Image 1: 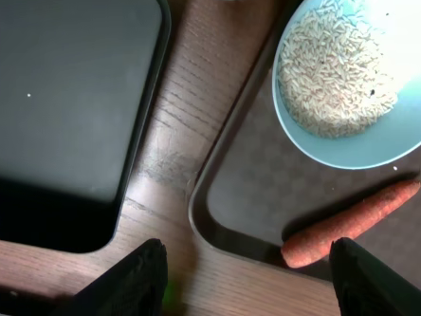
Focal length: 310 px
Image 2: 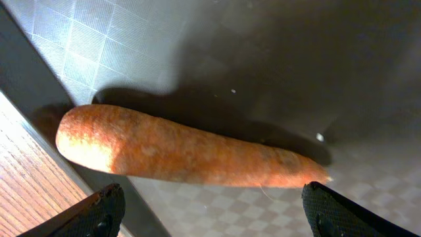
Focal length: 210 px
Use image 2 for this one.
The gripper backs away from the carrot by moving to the right.
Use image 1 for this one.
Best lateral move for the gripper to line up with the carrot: right.
